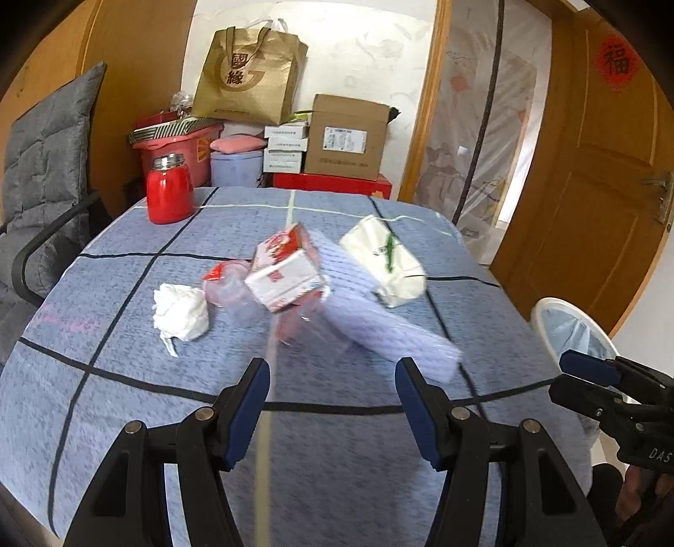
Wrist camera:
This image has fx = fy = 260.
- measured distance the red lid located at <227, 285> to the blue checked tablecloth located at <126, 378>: 11 cm
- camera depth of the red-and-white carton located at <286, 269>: 18 cm
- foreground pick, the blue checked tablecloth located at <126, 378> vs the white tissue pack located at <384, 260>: The blue checked tablecloth
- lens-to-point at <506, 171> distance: 110 cm
